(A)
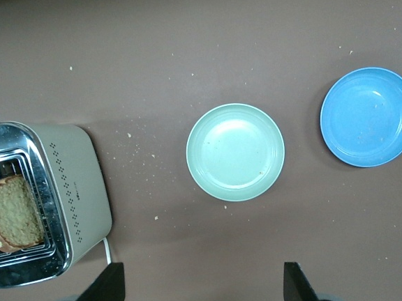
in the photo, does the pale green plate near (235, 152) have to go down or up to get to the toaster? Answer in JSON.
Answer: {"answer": "down"}
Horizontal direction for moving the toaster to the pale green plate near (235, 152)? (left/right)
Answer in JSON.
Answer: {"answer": "right"}
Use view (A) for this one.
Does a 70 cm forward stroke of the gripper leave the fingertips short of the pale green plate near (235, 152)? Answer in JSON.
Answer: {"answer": false}
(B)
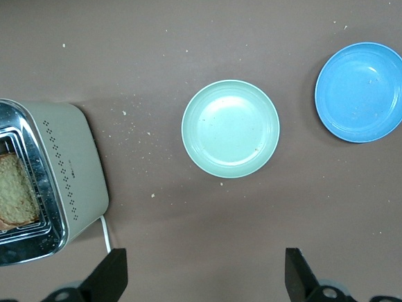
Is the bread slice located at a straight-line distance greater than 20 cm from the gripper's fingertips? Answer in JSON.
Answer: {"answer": true}
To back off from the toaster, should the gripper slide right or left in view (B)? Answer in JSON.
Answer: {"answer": "right"}
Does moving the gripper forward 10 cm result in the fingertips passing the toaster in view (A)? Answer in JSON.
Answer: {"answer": false}
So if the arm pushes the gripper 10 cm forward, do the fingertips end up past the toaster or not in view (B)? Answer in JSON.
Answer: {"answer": false}
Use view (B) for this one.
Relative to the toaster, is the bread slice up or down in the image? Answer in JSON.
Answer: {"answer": "down"}
